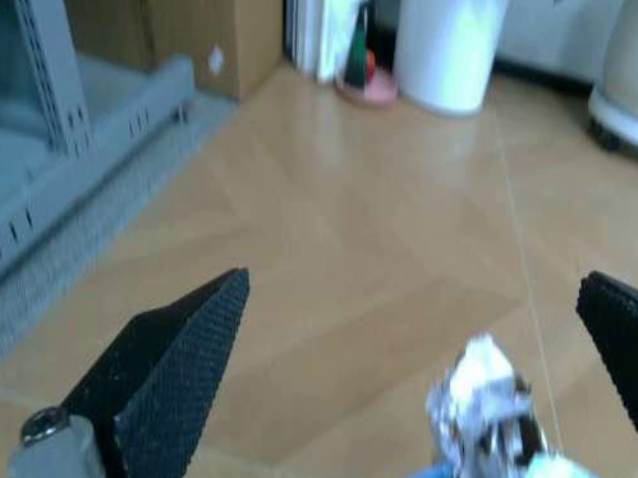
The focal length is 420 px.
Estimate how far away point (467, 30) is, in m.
1.312
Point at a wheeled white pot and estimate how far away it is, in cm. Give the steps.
Pixel: (453, 9)
Opposite edges: (398, 32), (496, 43)
Size in the image = sqrt((496 - 398)^2 + (43 - 32)^2) = 99 px
Real size: about 32.8 cm
Depth = focal length * real size / size in the image = 420 * 32.8 / 99 = 139.2 cm
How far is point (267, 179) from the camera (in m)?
0.973
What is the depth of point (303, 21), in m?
1.362
